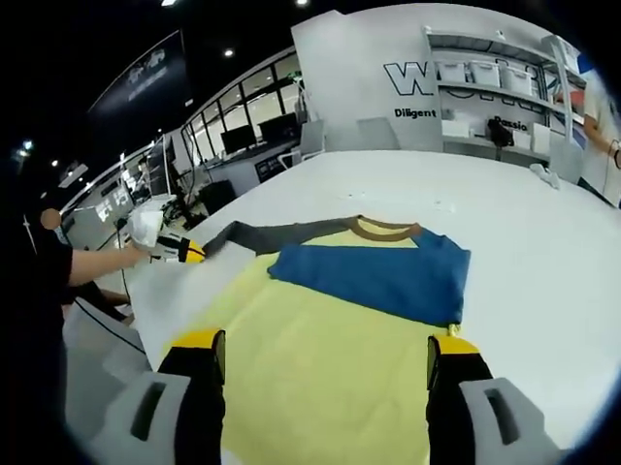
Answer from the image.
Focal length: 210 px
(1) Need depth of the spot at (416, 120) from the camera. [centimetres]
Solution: 196.3 centimetres
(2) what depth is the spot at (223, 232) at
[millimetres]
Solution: 505 millimetres
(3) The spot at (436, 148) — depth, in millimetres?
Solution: 2020 millimetres
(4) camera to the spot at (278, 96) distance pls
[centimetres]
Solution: 300.2 centimetres
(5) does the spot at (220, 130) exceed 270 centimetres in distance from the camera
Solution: Yes
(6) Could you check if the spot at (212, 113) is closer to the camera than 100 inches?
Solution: No
